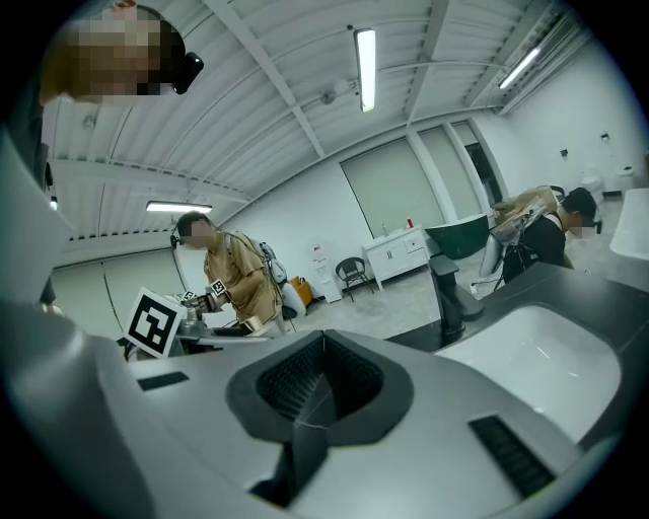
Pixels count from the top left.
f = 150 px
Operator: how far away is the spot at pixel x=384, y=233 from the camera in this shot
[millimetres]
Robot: Approximately 2890 millimetres.
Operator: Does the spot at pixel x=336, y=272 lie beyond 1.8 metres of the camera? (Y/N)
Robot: Y.
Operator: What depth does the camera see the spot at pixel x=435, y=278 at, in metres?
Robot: Approximately 0.275 metres.
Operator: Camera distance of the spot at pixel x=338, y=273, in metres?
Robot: Approximately 2.801 metres.
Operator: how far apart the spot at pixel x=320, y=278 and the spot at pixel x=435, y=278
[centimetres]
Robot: Approximately 258.9 centimetres.
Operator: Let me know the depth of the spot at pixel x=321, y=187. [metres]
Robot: Approximately 2.904 metres.
